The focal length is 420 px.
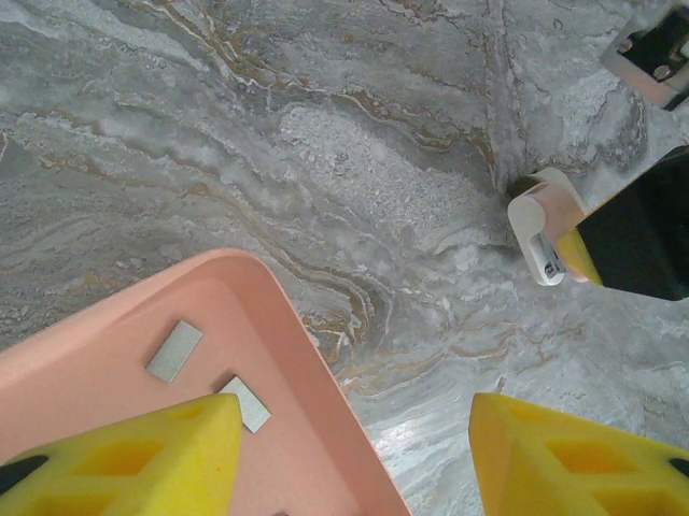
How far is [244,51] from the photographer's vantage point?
0.755 ft

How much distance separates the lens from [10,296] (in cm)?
16.6

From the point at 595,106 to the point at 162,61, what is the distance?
14.85 inches

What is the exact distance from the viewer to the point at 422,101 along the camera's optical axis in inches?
11.34

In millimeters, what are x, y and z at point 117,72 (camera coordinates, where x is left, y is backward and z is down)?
(109, -197, -88)

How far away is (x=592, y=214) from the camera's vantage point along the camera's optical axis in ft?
0.687

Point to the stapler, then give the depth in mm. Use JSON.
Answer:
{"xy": [542, 228], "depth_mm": 256}

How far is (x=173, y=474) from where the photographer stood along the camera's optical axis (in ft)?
0.201

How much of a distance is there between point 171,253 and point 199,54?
0.106m

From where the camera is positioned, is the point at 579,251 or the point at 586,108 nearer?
the point at 579,251

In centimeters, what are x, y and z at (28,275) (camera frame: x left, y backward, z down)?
(13.1, -17.0, 0.7)

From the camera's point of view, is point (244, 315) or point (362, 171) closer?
point (244, 315)

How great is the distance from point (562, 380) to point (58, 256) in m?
0.329

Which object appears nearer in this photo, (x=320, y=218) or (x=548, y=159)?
(x=320, y=218)

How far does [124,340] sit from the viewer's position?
18.1 cm

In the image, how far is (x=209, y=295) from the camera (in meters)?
0.200

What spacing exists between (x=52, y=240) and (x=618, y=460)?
0.668 ft

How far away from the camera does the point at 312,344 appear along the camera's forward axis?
176mm
